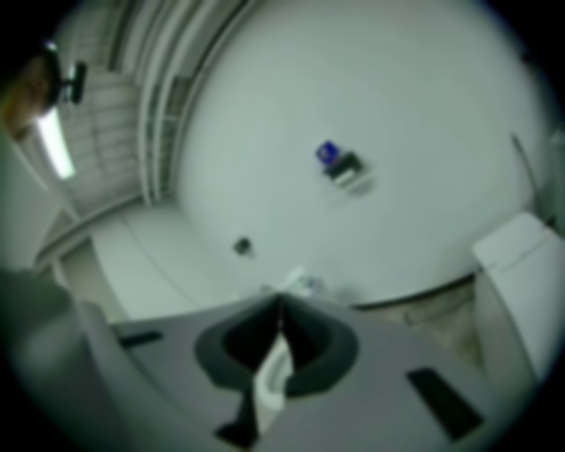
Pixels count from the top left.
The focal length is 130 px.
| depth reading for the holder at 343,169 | 62cm |
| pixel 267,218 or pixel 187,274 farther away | Pixel 187,274 |
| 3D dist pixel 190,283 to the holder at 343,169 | 229cm |
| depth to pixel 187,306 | 150cm |
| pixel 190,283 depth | 167cm |
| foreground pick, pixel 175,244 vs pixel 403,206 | Pixel 403,206 |
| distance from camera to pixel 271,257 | 124cm |
